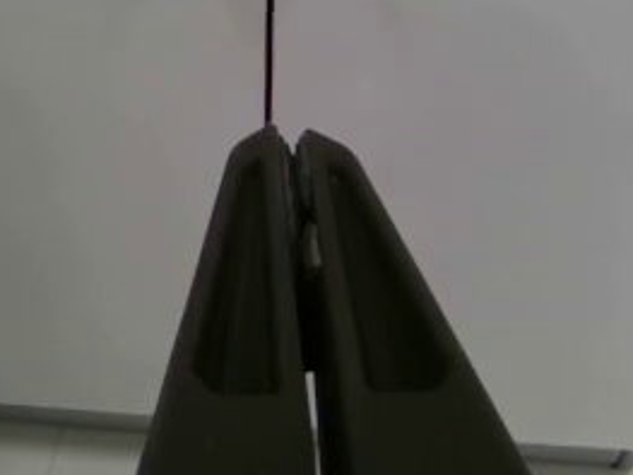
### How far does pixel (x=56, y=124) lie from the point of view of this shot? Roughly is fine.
around 0.49 m

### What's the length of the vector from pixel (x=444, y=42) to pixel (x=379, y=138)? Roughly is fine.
around 0.08 m

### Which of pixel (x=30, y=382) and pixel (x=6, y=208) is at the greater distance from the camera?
pixel (x=30, y=382)

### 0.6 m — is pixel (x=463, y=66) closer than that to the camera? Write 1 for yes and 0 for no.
1

